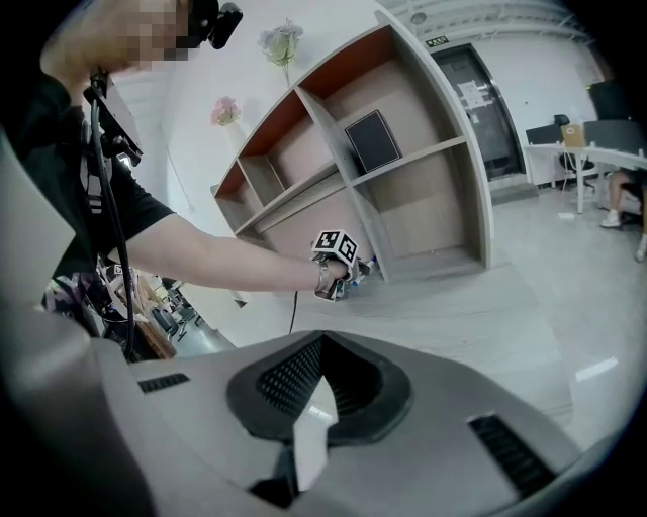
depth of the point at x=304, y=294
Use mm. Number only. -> 549
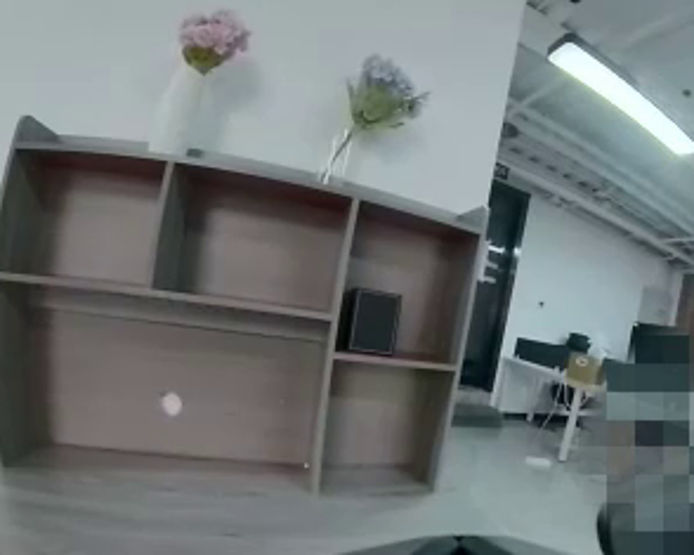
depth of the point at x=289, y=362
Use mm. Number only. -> 727
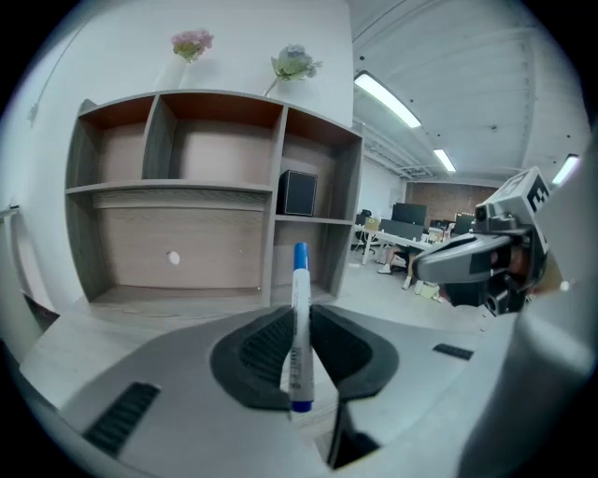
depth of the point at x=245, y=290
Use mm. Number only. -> 448
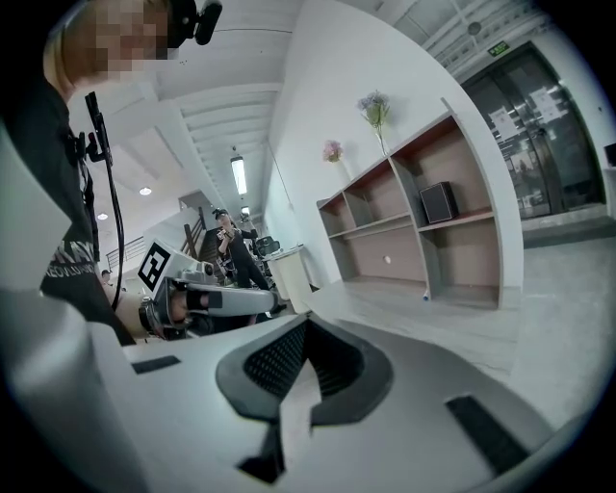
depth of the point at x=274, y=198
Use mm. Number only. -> 2697
